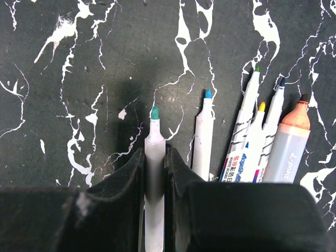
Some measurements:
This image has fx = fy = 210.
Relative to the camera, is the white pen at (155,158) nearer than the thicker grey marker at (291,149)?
yes
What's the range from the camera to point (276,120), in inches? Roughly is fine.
6 in
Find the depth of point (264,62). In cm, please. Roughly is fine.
15 cm
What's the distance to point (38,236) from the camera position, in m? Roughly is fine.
0.03 m
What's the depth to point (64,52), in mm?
134 mm
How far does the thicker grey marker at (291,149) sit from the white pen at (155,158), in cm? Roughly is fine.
10 cm
